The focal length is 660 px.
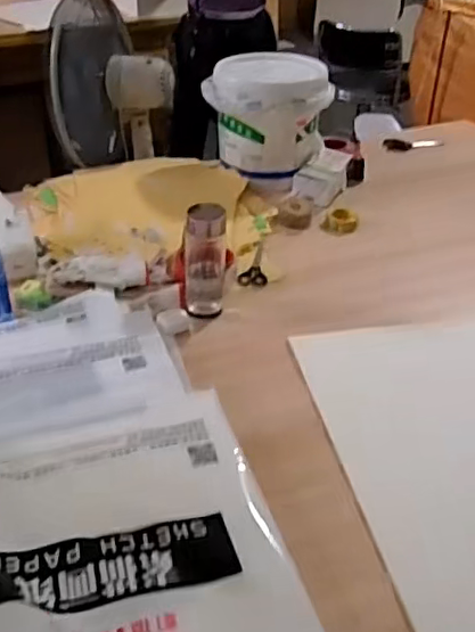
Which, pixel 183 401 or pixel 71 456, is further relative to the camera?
pixel 183 401

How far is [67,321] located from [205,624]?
49.0 cm

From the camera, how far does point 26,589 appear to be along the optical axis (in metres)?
0.63

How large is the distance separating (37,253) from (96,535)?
0.63 meters

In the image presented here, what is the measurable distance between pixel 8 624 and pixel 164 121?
2296 mm

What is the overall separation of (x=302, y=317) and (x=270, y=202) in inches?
13.94

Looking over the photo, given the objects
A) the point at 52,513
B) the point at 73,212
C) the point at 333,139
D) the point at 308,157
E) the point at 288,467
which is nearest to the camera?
the point at 52,513

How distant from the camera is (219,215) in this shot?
101.6 cm

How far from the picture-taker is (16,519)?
67.9cm

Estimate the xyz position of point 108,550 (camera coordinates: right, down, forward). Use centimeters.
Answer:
(-12.9, 23.1, 67.6)

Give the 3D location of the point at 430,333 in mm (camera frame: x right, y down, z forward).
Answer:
(286, 23, 1029)

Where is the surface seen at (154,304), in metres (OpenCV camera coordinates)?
(-0.135, -0.019, 1.070)

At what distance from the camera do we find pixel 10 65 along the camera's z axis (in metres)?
2.25

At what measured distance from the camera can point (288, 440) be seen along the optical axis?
2.896 feet

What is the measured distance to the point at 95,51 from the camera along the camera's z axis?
1.45 meters

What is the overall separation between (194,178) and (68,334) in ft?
2.05

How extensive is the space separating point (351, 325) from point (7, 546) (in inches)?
24.45

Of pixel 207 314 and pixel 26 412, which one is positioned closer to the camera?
pixel 26 412

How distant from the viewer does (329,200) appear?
4.675ft

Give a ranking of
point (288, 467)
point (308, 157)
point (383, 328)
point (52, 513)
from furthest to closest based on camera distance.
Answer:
point (308, 157) > point (383, 328) > point (288, 467) > point (52, 513)

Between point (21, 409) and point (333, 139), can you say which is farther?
point (333, 139)

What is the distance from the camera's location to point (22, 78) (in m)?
2.30

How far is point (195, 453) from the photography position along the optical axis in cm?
78.5
